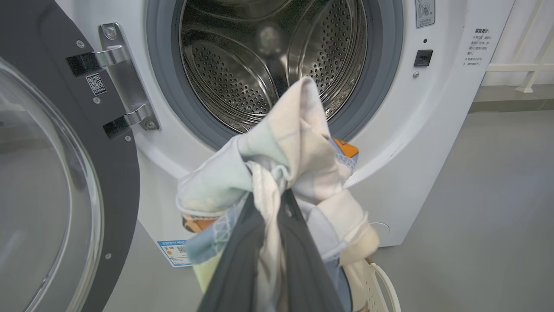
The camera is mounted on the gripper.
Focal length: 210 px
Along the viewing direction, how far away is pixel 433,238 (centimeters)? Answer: The camera is 55 centimeters from pixel 433,238.
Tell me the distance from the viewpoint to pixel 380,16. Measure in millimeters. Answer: About 252 millimeters from the camera.
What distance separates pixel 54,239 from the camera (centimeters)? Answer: 18 centimeters or so.
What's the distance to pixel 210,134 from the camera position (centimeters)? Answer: The depth is 33 centimeters.
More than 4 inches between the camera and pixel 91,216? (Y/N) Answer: Y
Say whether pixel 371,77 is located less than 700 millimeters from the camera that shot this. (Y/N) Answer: Y
